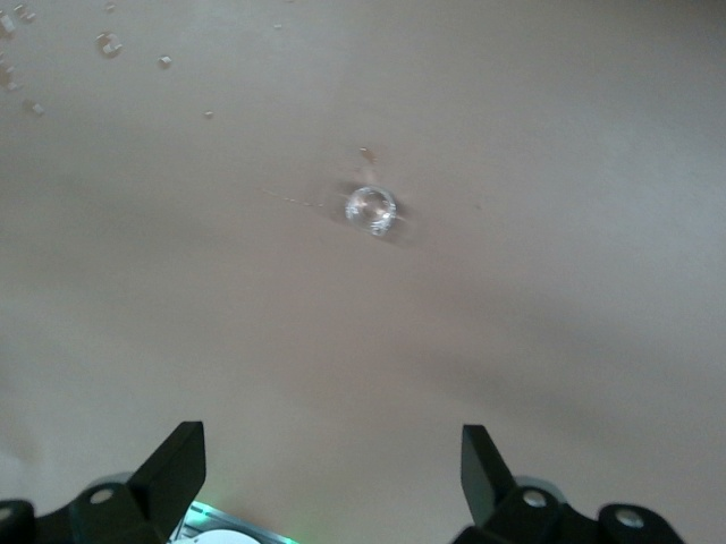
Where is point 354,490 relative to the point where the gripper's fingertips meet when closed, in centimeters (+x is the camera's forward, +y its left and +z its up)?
(44.8, 0.5, -24.4)

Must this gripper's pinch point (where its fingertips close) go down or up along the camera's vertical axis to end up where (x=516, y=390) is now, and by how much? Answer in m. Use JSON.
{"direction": "down", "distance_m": 0.086}

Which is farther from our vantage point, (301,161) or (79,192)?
(79,192)

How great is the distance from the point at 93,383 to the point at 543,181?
639 millimetres

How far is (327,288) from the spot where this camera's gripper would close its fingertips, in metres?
0.38

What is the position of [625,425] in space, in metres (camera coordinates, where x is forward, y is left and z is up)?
(0.547, -0.327, -0.191)

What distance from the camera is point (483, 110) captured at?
46.5cm

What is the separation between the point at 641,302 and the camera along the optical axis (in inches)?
19.82

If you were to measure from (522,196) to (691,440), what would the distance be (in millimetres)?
380

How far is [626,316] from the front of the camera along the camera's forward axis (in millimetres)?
510

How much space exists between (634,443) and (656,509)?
4.19 inches

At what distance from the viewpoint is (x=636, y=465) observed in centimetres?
56.0

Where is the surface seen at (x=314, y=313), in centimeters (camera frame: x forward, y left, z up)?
(54.5, 6.3, -4.9)

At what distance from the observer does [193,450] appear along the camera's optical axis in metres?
0.14

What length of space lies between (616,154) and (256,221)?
0.41m

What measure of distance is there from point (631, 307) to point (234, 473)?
566mm

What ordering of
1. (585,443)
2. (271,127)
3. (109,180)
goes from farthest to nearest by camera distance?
(585,443), (109,180), (271,127)

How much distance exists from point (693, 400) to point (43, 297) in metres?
0.84

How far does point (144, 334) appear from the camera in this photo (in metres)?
0.58

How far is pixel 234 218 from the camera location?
52.2 centimetres

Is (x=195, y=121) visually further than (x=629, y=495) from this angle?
No

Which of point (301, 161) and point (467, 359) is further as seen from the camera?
point (467, 359)

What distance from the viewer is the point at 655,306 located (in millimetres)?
504

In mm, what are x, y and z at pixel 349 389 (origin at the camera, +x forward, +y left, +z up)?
(569, 21, -150)

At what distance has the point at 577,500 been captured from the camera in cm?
58.1

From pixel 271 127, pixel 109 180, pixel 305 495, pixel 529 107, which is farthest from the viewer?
pixel 305 495

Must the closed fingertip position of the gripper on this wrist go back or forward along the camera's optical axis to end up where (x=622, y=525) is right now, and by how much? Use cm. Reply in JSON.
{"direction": "back", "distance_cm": 7.1}
